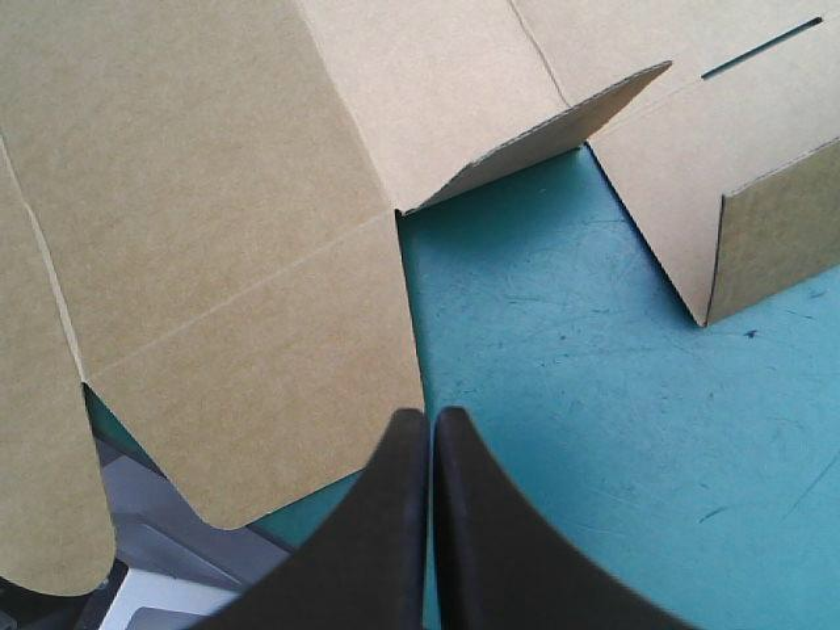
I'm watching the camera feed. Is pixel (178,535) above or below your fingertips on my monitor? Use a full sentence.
In the photo, pixel (178,535) is below the fingertips.
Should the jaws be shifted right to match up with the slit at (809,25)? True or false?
true
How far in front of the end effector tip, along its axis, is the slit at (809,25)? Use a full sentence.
Moving straight along its axis, the tool tip reaches the level of the slit at (809,25) after 23.2 cm.
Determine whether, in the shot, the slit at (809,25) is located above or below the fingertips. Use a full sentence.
In the shot, the slit at (809,25) is above the fingertips.
